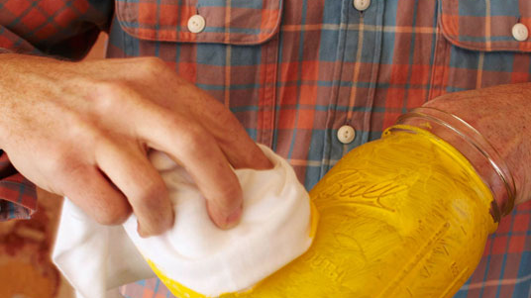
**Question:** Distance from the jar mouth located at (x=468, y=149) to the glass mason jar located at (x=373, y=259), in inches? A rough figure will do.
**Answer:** roughly 4 in

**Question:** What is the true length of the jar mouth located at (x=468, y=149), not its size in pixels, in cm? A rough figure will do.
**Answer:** roughly 7 cm

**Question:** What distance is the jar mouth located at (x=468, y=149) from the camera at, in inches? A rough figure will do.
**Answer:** roughly 24 in

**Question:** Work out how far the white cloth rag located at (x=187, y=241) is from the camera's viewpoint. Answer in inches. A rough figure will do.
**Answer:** roughly 21 in

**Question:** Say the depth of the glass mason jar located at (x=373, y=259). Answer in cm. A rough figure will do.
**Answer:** roughly 56 cm

